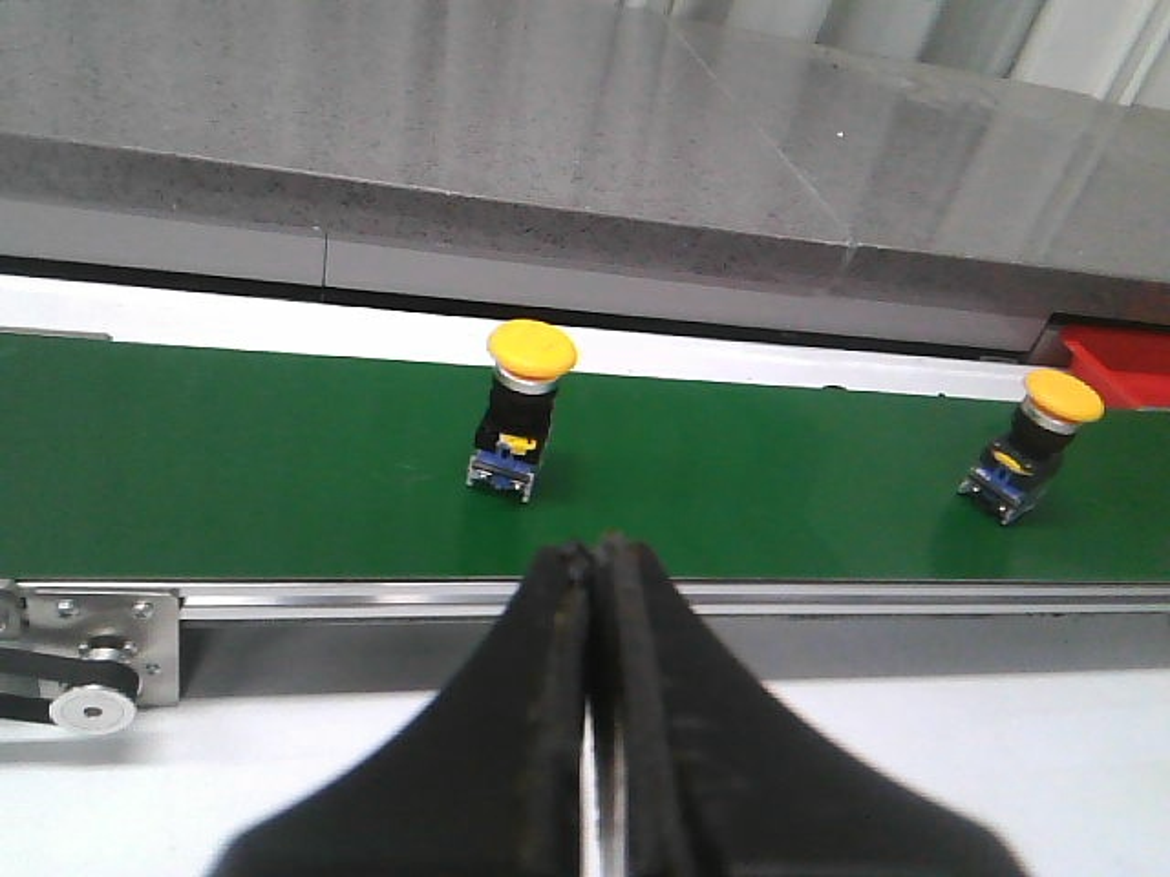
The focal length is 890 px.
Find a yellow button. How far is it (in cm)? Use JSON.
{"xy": [531, 348], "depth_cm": 36.4}
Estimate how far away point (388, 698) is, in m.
0.388
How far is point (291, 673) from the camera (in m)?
0.388
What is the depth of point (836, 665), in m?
0.456
